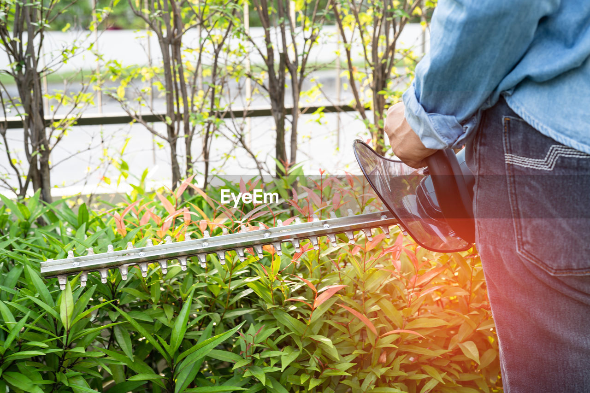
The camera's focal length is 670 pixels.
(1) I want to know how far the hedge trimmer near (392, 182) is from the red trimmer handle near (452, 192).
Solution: About 13.3 cm, straight-line.
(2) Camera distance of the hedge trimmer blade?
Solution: 107.4 cm.
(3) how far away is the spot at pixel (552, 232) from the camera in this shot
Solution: Somewhere near 80.3 cm.
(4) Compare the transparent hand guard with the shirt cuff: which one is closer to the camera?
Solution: The closer one is the shirt cuff.
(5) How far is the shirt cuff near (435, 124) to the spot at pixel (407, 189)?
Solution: Just about 23.4 cm.
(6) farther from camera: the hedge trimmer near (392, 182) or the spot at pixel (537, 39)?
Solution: the hedge trimmer near (392, 182)
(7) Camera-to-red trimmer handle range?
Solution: Its depth is about 93.8 cm.
